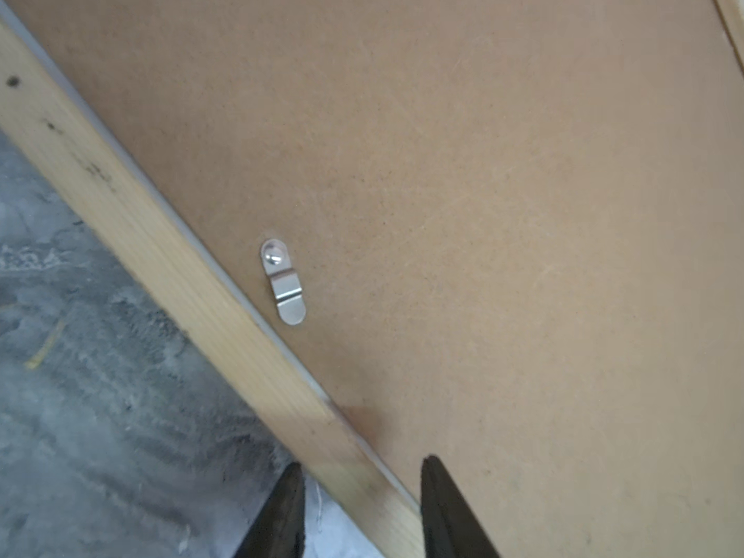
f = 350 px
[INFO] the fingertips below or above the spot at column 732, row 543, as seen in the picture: Above
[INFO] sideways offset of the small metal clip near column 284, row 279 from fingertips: 2.2 cm left
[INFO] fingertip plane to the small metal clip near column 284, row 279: 3.2 cm
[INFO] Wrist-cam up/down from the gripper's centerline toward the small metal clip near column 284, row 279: Up
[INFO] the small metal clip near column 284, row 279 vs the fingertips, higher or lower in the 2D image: Higher
